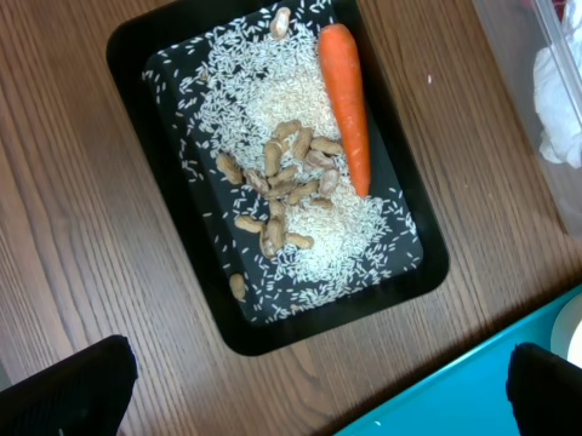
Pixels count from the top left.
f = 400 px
point (55, 45) z-depth = 342 mm
point (23, 51) distance from viewpoint = 345 mm
point (178, 322) / point (0, 40) distance = 280 mm
point (0, 40) depth from viewpoint = 346 mm
distance from camera to point (514, 287) = 326 mm
real distance point (494, 125) to point (254, 138) = 201 mm
point (178, 322) depth from viewpoint = 353 mm
